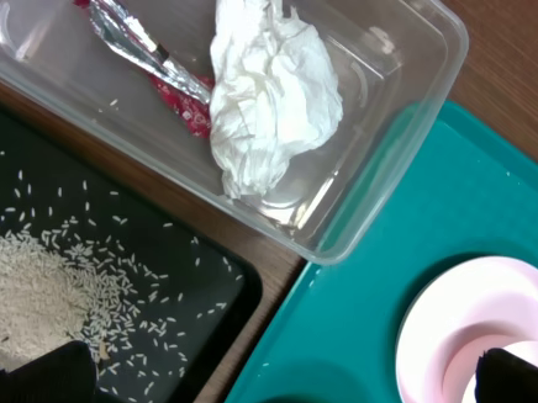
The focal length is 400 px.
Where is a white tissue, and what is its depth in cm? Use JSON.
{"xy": [277, 111], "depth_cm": 29.6}
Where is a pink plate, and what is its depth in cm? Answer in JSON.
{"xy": [492, 296], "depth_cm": 38.5}
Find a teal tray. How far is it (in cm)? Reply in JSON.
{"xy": [476, 205], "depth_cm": 38.5}
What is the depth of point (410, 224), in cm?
37.3
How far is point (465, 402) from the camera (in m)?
0.332
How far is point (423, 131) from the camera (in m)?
0.259
